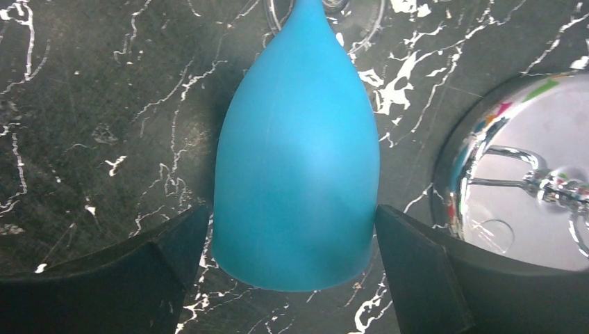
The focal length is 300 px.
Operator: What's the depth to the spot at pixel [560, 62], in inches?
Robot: Roughly 7.4 in.
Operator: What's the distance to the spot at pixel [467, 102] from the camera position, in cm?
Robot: Roughly 19.1 cm.
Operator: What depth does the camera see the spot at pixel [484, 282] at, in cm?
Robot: Roughly 6.2 cm.
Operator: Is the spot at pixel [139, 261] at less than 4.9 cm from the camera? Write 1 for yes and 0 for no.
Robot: 0
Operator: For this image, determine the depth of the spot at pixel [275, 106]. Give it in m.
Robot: Roughly 0.115 m.
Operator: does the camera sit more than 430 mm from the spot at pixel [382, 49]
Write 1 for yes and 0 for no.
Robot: 0
